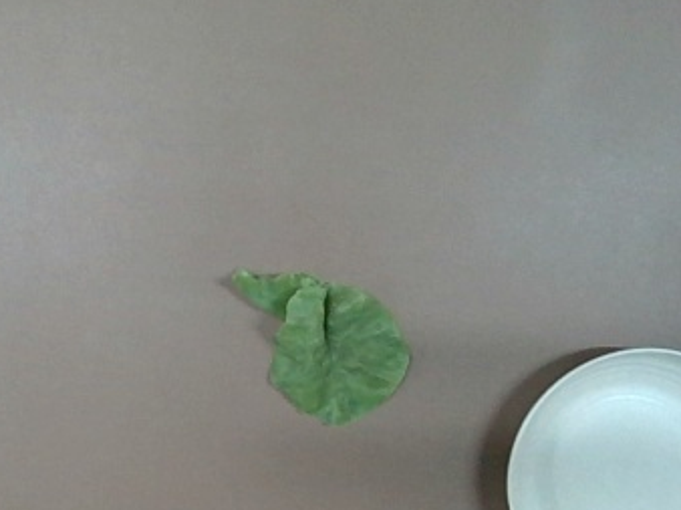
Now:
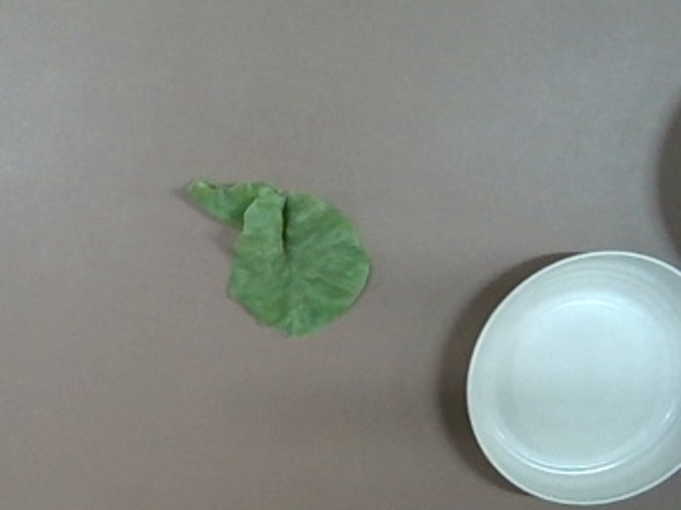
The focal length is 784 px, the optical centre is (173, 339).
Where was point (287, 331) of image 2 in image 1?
[326, 419]
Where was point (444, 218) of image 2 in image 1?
[483, 312]
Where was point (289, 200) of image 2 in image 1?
[330, 291]
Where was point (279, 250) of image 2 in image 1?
[320, 340]
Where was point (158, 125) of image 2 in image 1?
[203, 216]
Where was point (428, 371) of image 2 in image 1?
[466, 463]
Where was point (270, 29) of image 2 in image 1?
[315, 127]
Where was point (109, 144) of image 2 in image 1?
[156, 233]
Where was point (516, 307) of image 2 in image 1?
[557, 400]
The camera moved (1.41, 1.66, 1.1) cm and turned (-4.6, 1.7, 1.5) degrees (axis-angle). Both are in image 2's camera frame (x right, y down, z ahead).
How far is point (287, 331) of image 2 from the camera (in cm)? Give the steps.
Same point in image 1: (326, 419)
Lens distortion: small
With the camera's turn undone = (326, 419) rotated by (4.6, -1.7, -1.5) degrees = (303, 352)
Shift in y = 352 − 331 = 21 px
Pixels from centre = 352 − 339 = 13 px
Depth = (focal length × move down − pixels from centre × move ahead) / shift = (784 × 1.66 − 13 × 1.1) / 21 = (1301.44 − 14.3) / 21 = 1287.14 / 21 = 61.3 cm
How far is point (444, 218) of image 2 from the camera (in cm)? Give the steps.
Same point in image 1: (483, 312)
Lens distortion: small
With the camera's turn undone = (483, 312) rotated by (4.6, -1.7, -1.5) degrees = (457, 242)
Shift in y = 242 − 218 = 24 px
Pixels from centre = 242 − 339 = -97 px
Depth = (focal length × move down − pixels from centre × move ahead) / shift = (784 × 1.66 − (-97) × 1.1) / 24 = (1301.44 − (-106.7)) / 24 = 1408.14 / 24 = 58.7 cm
